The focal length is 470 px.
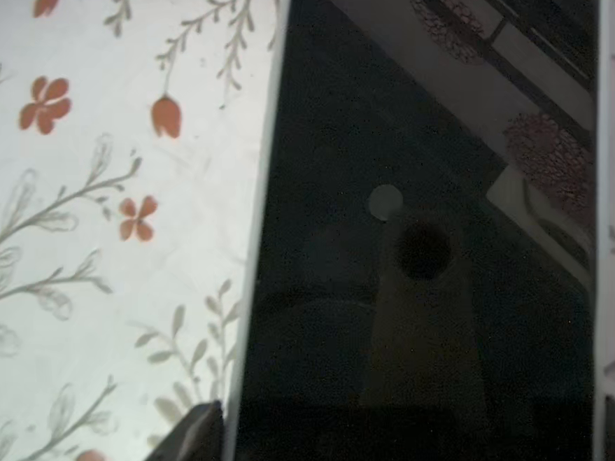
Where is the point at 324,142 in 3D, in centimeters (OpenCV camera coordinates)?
(0.4, -1.9, 10.4)

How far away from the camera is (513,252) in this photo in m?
0.09

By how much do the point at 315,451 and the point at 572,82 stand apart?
0.09m

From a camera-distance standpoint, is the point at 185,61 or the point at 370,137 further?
the point at 185,61

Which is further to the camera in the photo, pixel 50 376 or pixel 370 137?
pixel 50 376

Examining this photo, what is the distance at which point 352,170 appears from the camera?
102 mm

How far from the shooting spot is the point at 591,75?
0.09m

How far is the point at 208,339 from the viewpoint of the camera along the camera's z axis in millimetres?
129

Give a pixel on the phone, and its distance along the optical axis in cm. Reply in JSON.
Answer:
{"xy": [420, 119], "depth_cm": 9.9}

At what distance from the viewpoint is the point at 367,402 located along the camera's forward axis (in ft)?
0.33

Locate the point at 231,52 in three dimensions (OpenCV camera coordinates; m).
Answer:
(-0.020, -0.047, 0.133)

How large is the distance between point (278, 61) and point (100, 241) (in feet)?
0.23

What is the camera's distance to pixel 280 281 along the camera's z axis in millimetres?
106

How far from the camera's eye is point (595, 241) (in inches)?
3.49

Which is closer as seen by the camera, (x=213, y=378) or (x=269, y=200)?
(x=269, y=200)

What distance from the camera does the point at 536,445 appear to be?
91 millimetres

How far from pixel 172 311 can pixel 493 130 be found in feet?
0.30
